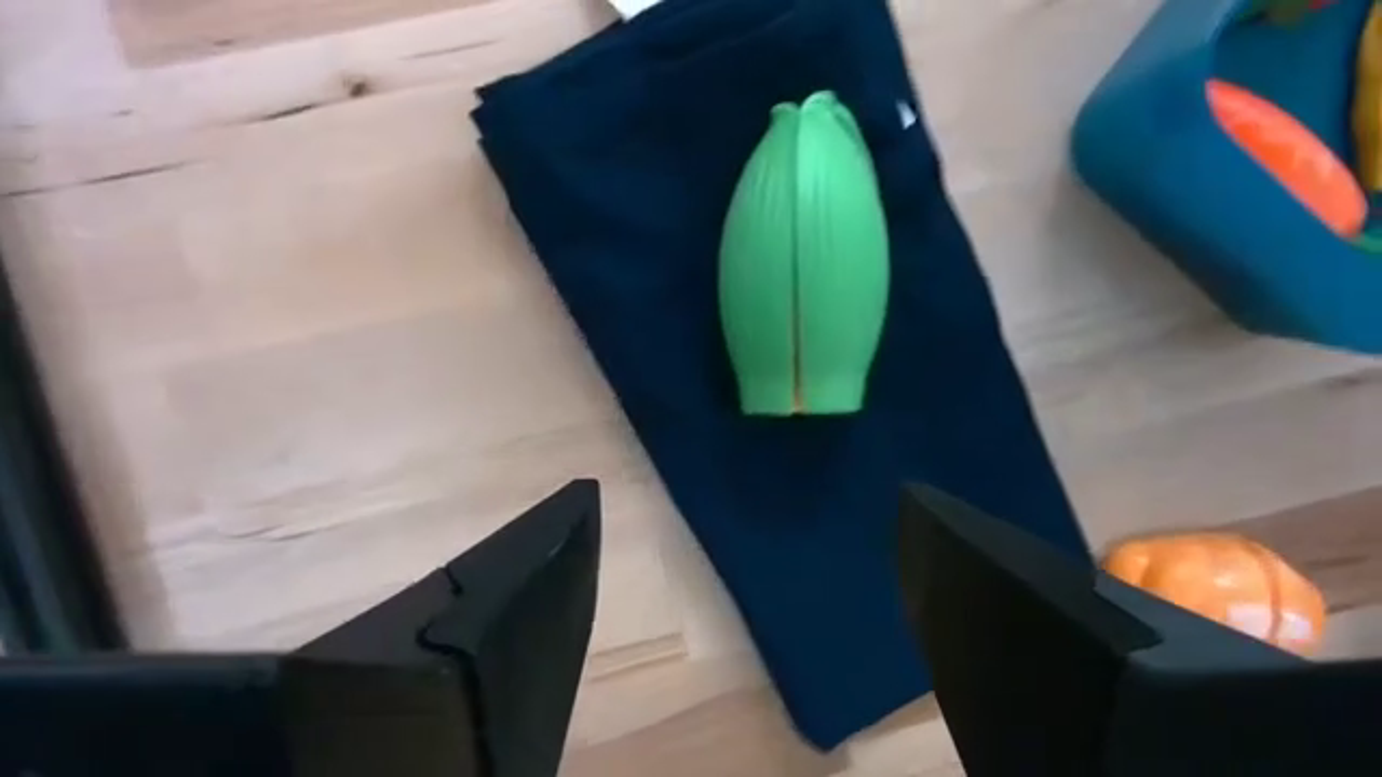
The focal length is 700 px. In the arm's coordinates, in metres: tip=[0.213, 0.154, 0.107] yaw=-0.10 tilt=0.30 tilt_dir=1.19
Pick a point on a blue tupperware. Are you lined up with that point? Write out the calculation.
Blue tupperware: pixel (1283, 273)
Where the gripper would land: (700, 433)
Error right in the picture ~ 0.160 m
Error up in the picture ~ 0.046 m
Picture right, in the arm's axes = (cos(yaw), sin(yaw)) = (cos(-0.10), sin(-0.10)) = (0.995, -0.100)
Picture up, in the arm's axes = (-sin(yaw), cos(yaw)) = (0.100, 0.995)
Move = error right * picture right + error up * picture up = 0.160 * (0.995, -0.100) + 0.046 * (0.100, 0.995) = (0.164, 0.030) m
New position = tip + move = (0.213, 0.154) + (0.164, 0.030) = (0.377, 0.184) m
Length of the move = sqrt(0.164**2 + 0.030**2) = 0.167 m
Lined up (within 0.02 m)? 0.167 >= 0.02, so no
